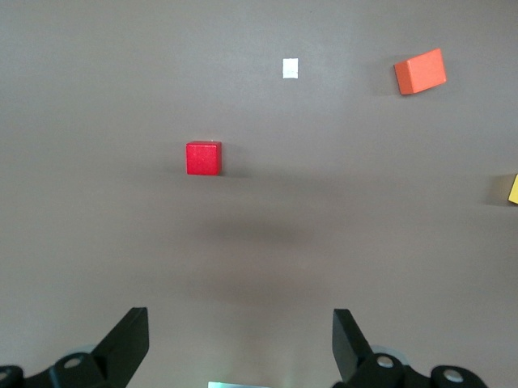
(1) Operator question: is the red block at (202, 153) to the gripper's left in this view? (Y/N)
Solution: Y
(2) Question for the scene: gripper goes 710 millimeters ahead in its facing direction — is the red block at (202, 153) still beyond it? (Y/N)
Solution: N
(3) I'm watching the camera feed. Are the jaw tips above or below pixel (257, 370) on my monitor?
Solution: above
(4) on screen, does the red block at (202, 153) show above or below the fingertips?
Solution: above
